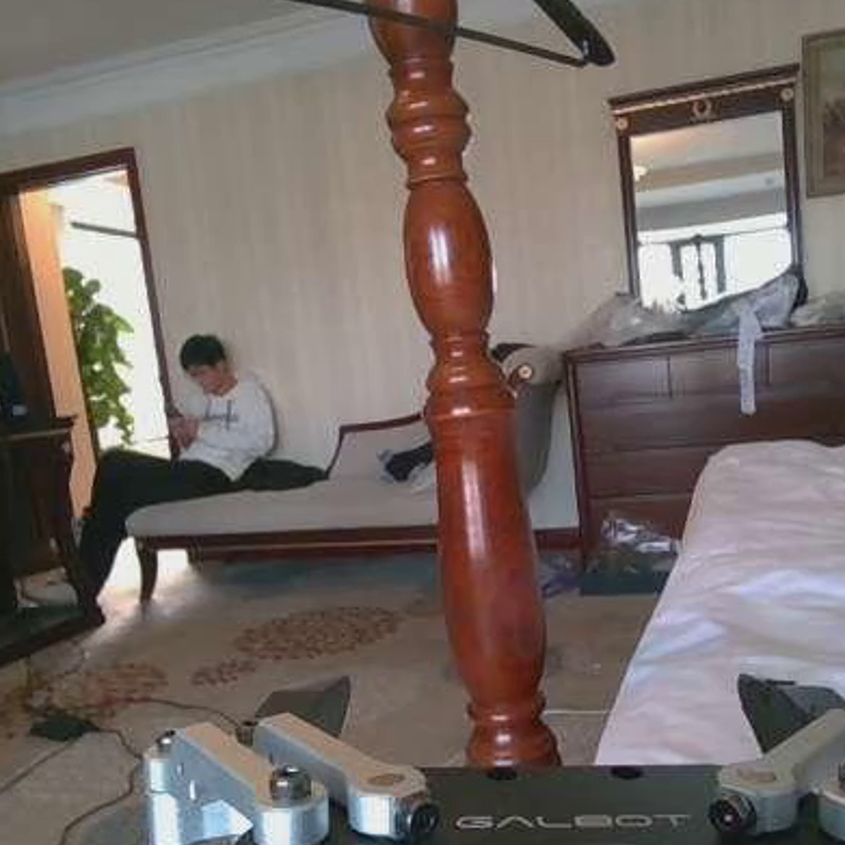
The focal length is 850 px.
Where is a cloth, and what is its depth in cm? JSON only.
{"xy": [234, 437], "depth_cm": 404.1}
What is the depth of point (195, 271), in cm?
425.0
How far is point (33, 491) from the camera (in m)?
3.291
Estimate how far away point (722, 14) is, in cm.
341.1
